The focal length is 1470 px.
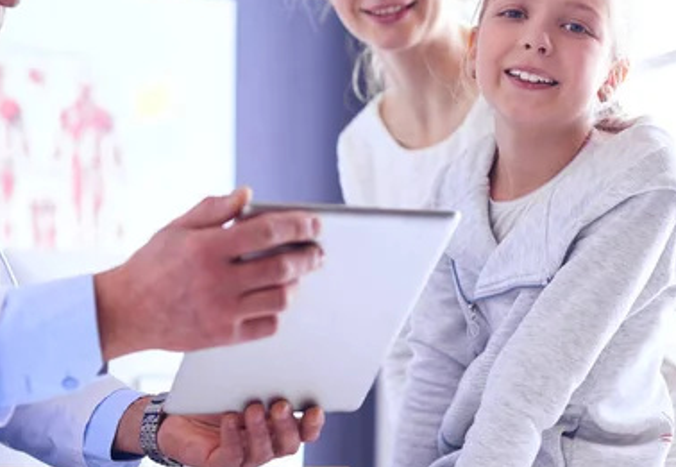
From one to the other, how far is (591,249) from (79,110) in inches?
105

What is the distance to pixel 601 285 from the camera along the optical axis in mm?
1413

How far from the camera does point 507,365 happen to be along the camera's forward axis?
1410 mm

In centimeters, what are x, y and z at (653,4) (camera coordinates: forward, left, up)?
(368, -78, 57)

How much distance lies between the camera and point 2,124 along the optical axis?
12.5 feet

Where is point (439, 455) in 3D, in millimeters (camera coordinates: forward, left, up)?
(1644, -112, -247)

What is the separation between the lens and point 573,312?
1.41 m

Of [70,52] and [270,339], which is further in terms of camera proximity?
[70,52]

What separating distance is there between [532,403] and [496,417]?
0.04 metres

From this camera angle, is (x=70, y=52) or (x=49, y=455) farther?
(x=70, y=52)

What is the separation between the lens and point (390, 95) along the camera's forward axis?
7.77 ft

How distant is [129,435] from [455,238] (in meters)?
0.42

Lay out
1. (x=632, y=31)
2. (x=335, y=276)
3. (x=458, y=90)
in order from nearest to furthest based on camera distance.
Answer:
(x=335, y=276) < (x=632, y=31) < (x=458, y=90)

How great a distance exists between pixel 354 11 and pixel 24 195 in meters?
1.78

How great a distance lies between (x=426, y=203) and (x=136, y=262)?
2.76 ft

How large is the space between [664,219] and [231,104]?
2.78 meters

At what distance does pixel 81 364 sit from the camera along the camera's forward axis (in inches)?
41.2

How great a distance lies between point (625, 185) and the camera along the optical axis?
1.45 m

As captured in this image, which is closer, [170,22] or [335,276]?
[335,276]

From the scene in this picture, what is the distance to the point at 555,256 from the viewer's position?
57.6 inches

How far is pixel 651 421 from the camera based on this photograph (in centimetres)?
148

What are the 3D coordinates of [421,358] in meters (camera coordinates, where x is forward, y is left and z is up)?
(1.70, -0.10, -0.14)

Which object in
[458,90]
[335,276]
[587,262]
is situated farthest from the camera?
[458,90]
